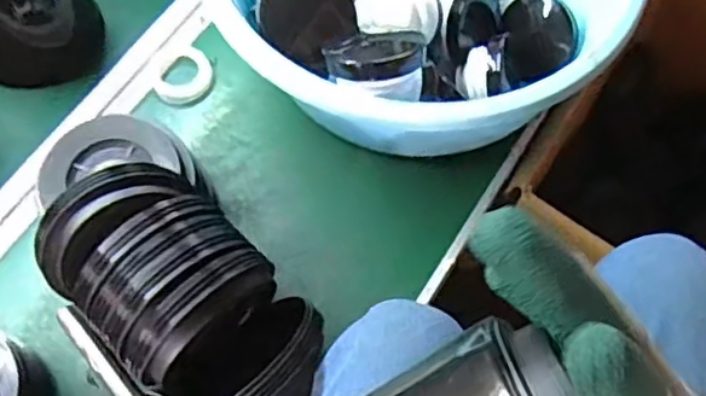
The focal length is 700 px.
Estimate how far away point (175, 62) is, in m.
0.661
